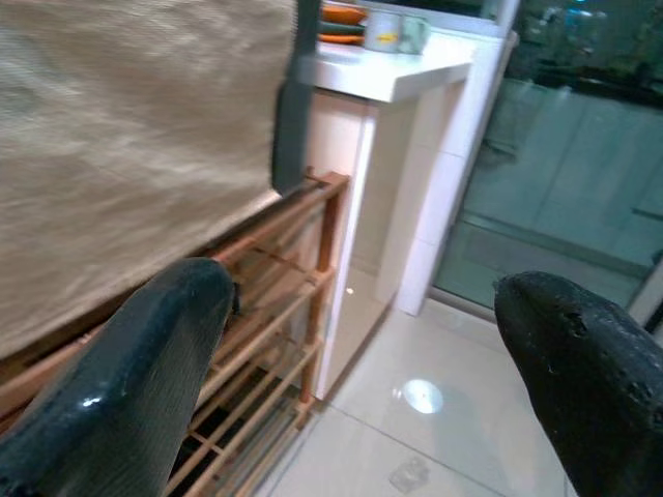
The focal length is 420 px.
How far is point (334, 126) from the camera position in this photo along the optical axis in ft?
2.167

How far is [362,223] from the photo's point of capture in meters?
0.750

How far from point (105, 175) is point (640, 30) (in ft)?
3.848

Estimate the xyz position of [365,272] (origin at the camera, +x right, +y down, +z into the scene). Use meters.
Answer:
(0.073, 0.063, 0.866)

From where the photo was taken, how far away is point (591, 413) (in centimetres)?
6.8

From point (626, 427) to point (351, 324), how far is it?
0.857 meters

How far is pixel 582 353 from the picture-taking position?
6.9 cm

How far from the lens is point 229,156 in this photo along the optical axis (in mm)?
416

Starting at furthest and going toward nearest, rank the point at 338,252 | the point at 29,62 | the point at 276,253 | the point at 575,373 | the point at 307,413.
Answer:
the point at 307,413 > the point at 338,252 > the point at 276,253 > the point at 29,62 > the point at 575,373

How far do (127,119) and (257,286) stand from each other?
13.95 inches

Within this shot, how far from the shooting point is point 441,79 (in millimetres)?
825

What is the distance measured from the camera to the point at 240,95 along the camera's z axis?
0.398 metres

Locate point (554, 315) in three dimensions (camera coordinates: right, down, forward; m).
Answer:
(0.041, 0.013, 0.076)

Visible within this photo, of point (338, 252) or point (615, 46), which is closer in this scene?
point (338, 252)

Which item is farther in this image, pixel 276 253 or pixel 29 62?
pixel 276 253

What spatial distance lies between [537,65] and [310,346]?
88.9 centimetres

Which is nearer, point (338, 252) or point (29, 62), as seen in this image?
point (29, 62)

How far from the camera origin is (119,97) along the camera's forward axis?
291mm

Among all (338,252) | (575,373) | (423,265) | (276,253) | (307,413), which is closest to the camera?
(575,373)

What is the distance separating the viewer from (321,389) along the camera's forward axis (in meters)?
0.894

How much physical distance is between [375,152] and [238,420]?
521 millimetres

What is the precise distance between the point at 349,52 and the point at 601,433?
2.682 ft

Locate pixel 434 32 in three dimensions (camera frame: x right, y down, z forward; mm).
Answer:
(245, -490, 976)
